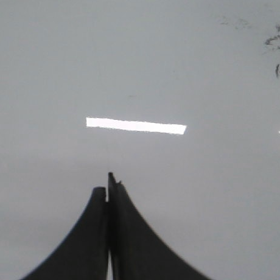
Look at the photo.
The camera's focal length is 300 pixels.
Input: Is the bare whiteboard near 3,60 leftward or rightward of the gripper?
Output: Left
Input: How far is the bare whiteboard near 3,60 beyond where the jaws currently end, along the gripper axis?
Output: 9.3 inches
